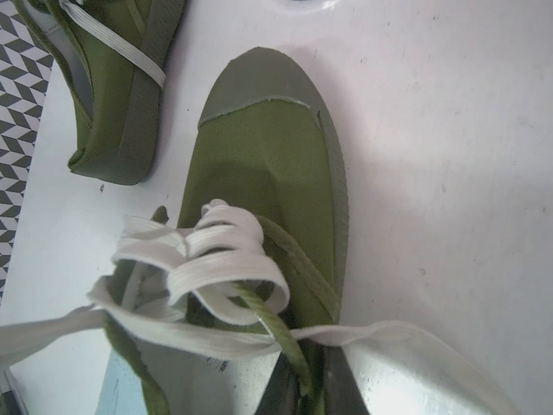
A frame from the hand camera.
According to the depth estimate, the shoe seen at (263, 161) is 123 mm from the camera.
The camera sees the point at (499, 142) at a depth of 99 mm.
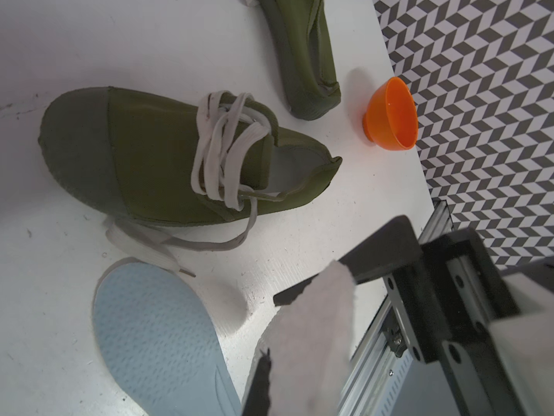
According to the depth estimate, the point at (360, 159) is 457 mm from the camera.
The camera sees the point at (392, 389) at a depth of 409 mm.
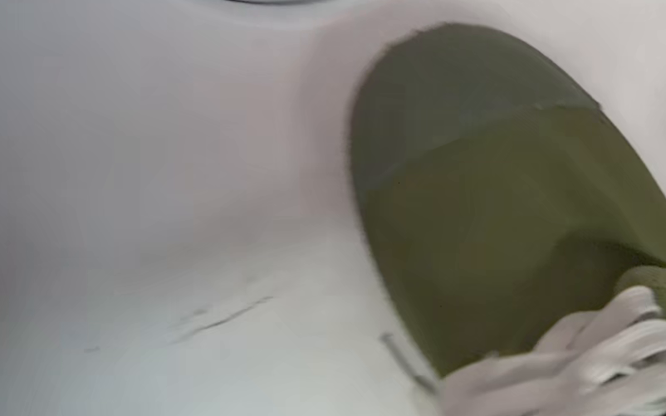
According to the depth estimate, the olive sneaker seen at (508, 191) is 173 mm from the camera.
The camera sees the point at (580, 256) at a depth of 168 mm.
